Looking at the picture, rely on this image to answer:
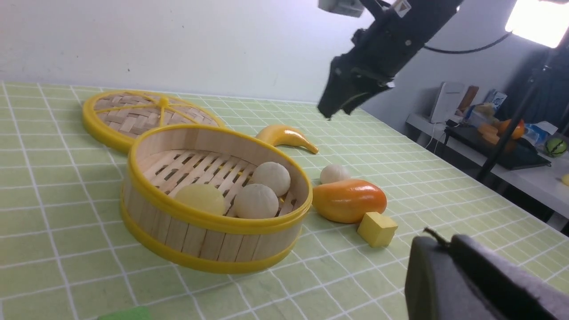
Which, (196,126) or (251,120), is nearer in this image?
(196,126)

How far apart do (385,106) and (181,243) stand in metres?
1.10

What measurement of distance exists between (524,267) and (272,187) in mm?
439

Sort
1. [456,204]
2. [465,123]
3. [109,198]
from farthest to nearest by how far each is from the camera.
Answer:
[465,123]
[456,204]
[109,198]

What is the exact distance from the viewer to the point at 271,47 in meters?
0.93

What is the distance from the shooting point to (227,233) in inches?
15.31

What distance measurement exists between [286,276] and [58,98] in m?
0.47

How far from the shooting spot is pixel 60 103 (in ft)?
2.05

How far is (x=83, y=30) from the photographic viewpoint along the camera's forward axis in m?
0.68

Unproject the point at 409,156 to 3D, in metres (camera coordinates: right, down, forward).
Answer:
(0.296, -0.020, 0.974)

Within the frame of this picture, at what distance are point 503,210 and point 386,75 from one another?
0.54 metres

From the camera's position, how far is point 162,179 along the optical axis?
0.48 metres

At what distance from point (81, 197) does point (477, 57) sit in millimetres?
1545

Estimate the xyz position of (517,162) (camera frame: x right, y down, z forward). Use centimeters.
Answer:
(72.2, -0.7, 126.7)

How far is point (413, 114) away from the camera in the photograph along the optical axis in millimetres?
1512

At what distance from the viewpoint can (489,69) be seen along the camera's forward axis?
66.21 inches

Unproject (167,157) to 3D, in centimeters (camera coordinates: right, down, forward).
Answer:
(-15.5, -1.0, 52.2)

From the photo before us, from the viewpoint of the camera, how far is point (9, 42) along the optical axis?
624 mm

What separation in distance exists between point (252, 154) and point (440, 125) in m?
1.13

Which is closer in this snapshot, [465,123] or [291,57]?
[291,57]

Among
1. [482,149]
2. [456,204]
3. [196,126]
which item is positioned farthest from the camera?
[482,149]

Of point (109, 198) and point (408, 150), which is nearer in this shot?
point (109, 198)

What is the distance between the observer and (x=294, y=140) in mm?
759
